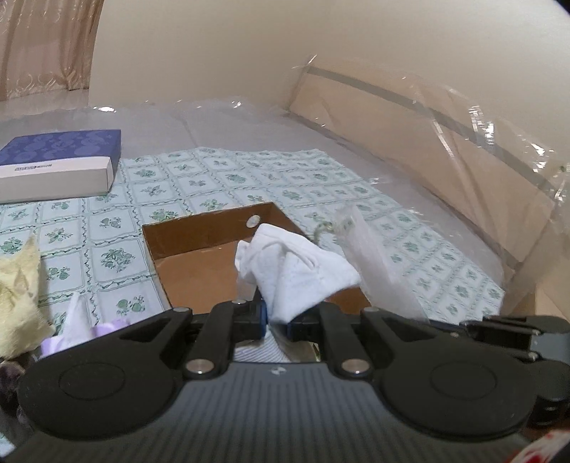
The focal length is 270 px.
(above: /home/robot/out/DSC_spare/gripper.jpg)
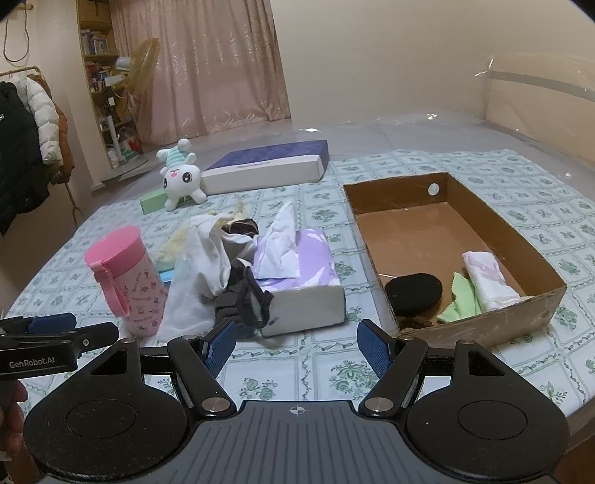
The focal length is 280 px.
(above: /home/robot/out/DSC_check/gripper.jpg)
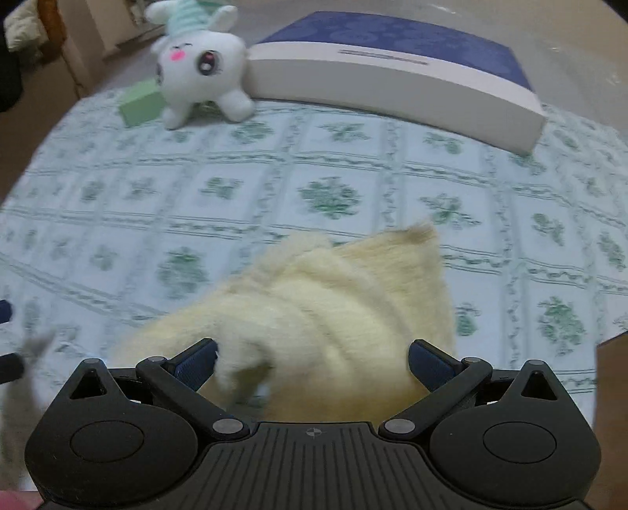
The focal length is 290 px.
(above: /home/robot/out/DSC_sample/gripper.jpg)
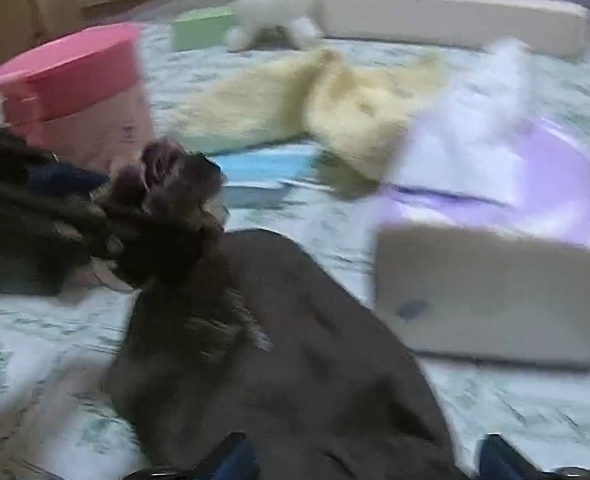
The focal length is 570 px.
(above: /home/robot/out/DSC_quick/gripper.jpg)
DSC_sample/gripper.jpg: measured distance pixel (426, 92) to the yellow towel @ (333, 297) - 23.2 cm
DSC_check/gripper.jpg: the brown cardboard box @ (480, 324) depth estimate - 21.1 cm
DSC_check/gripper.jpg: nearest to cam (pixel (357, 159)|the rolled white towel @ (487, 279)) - the rolled white towel @ (487, 279)
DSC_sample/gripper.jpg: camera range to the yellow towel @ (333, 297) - 14.7 cm
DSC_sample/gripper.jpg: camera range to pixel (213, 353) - 11.5 cm
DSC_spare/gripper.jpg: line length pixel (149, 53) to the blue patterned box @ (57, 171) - 94.5 cm
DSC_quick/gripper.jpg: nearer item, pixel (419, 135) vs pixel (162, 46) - pixel (419, 135)
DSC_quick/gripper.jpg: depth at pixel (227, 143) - 43.1 cm
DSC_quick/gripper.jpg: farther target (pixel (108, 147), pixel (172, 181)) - pixel (108, 147)
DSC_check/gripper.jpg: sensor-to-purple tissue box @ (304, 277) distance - 28.8 cm
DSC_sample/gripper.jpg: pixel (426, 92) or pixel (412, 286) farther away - pixel (426, 92)
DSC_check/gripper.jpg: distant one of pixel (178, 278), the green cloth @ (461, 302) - pixel (178, 278)
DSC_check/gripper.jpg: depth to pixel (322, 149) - 76.3 cm
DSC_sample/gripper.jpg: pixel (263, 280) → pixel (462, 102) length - 25.0 cm
